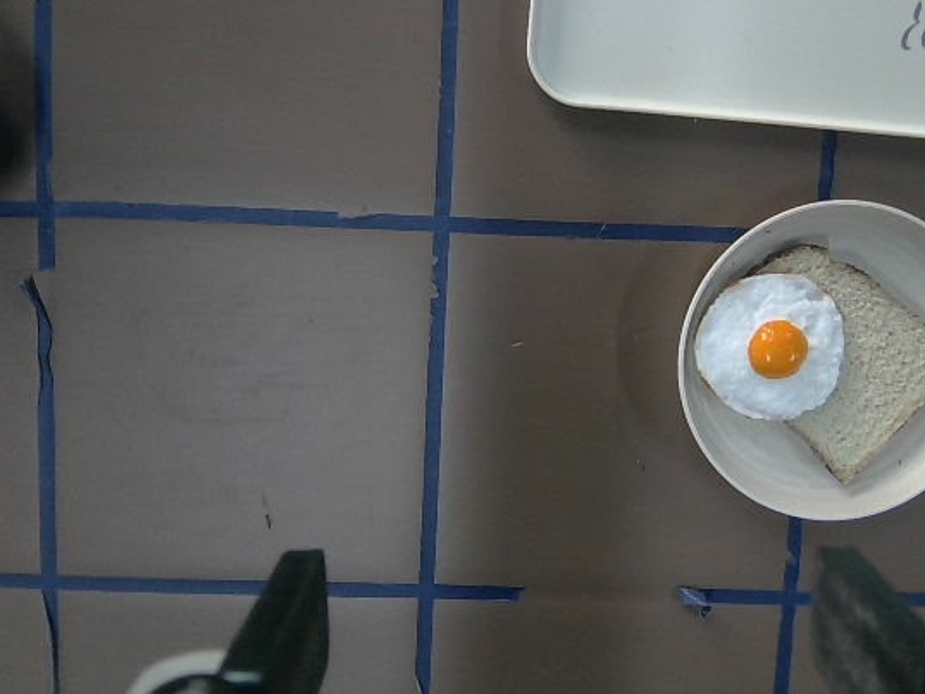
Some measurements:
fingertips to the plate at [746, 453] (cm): 38
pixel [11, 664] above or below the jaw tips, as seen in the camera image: below
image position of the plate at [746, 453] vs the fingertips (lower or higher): higher
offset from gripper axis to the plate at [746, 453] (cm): right by 14, then down by 9
